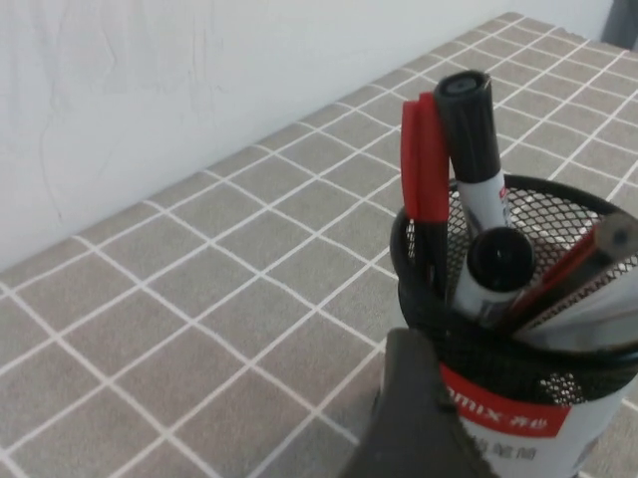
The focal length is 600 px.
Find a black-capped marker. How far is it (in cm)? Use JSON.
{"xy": [464, 94], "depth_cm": 17.7}
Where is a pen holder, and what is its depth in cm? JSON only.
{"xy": [536, 408], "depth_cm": 17.5}
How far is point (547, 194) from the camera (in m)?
0.218
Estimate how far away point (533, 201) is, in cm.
22.0
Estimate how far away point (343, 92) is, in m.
0.488
